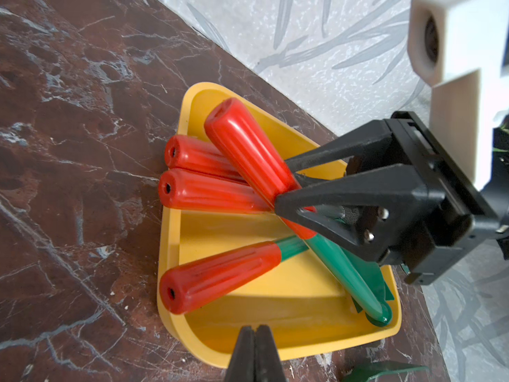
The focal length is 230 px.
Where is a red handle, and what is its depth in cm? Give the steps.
Location: (233, 130)
Opposite edges: (216, 107), (279, 194)
Apparent size = sqrt((279 - 216)^2 + (194 - 107)^2) = 107 px
True size: about 6.0 cm
Distance = focal length * true size / apparent size = 230 * 6.0 / 107 = 12.9 cm
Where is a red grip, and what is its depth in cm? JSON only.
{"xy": [196, 282], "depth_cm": 13.2}
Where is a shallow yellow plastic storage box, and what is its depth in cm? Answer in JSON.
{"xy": [295, 299], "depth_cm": 30.8}
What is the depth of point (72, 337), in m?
0.16
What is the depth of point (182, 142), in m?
0.16
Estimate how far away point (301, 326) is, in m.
0.28
